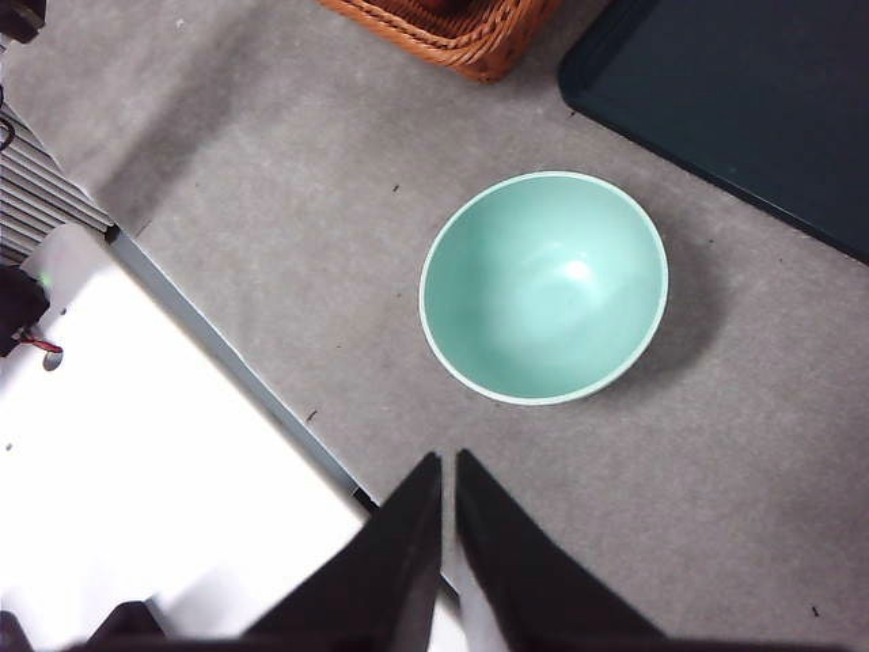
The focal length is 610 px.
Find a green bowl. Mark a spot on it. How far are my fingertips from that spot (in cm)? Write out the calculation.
Where the fingertips would meet: at (450, 471), depth ≈ 12.3 cm
Green bowl: at (543, 285), depth ≈ 34.5 cm
Forward = object depth − fingertip depth = 34.5 − 12.3 = 22.2 cm
Right of the fingertips ≈ 5.5 cm
Down from the fingertips ≈ -5.1 cm
Distance = √(forward² + right² + down²) = √(22.2² + 5.5² + (-5.1)²) = 23.4 cm
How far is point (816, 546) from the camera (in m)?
0.270
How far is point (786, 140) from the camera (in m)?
0.328
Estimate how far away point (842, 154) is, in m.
0.316
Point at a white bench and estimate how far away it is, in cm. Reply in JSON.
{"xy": [136, 448], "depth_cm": 40.6}
